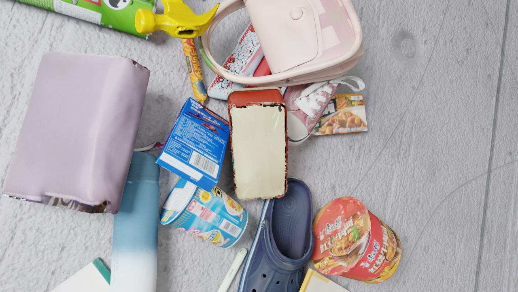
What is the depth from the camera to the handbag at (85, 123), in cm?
49.0
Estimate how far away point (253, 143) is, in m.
0.53
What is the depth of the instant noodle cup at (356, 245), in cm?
64.9
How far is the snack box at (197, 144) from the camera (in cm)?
55.8
